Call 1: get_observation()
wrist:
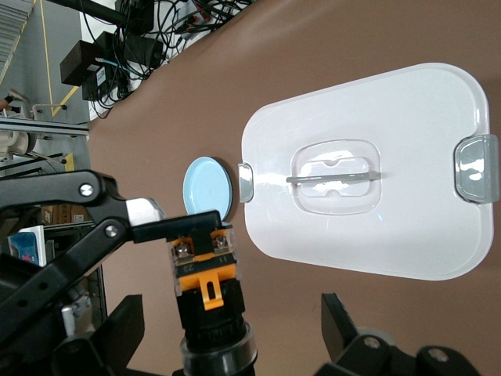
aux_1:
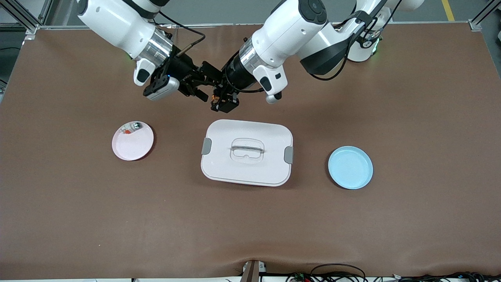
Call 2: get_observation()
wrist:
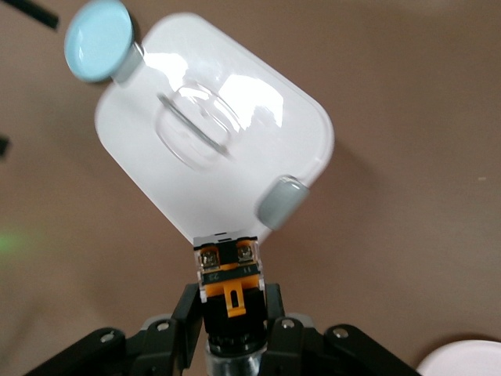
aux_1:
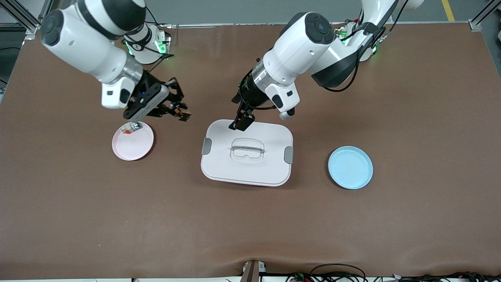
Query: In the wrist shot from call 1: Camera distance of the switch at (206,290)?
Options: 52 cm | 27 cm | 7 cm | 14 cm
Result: 14 cm
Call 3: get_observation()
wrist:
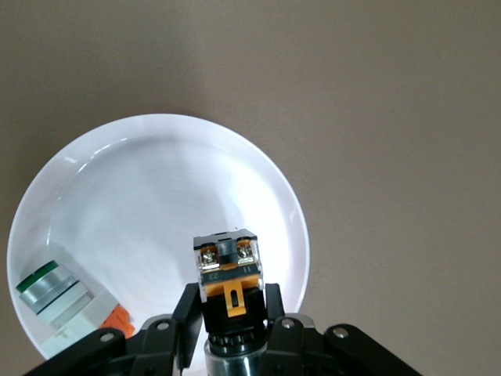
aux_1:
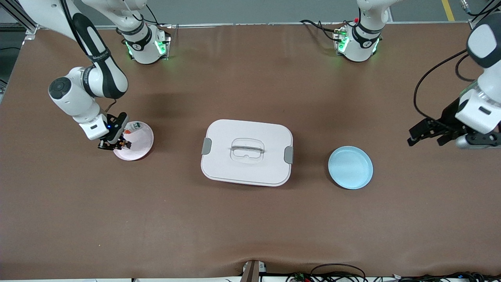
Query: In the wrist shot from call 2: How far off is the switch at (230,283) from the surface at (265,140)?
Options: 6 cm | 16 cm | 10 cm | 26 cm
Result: 26 cm
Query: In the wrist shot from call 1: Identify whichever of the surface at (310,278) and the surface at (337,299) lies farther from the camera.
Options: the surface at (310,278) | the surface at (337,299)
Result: the surface at (310,278)
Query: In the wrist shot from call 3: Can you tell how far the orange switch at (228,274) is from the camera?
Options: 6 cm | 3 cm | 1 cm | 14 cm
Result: 14 cm
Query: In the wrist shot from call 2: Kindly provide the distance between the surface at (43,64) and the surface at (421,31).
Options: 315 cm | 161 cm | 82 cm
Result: 82 cm
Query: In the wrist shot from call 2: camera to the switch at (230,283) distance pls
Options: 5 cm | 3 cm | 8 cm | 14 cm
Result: 14 cm
